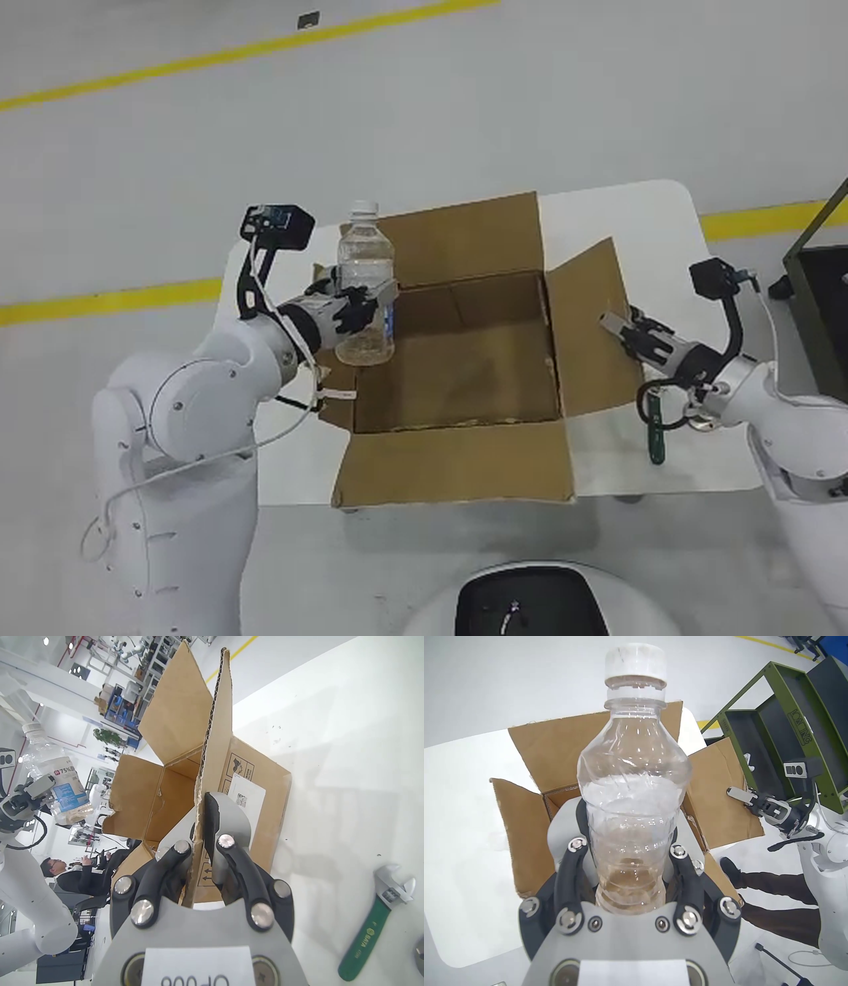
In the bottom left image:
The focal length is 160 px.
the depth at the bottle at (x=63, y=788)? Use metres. 0.275 metres
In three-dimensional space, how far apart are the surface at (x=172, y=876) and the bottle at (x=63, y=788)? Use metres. 0.315 metres
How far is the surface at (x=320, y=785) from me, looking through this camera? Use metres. 0.257 metres
